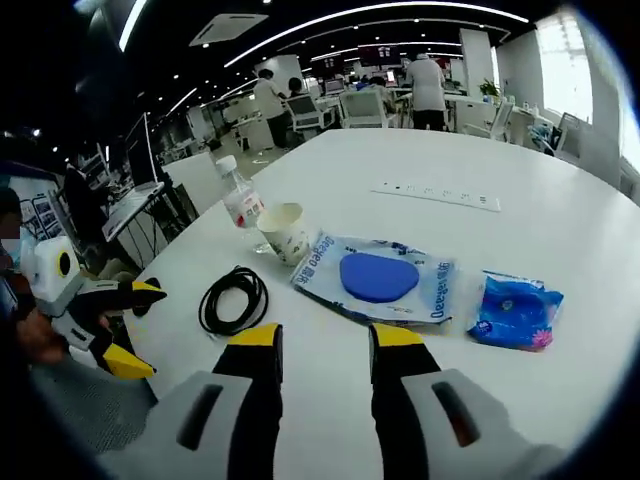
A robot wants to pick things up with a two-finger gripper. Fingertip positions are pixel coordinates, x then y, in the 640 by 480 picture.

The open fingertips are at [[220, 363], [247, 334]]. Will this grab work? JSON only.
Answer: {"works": false, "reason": "misses"}

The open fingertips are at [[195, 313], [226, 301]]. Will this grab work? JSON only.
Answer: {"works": true}

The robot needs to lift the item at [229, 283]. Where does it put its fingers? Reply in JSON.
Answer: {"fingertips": [[200, 333], [226, 310]]}

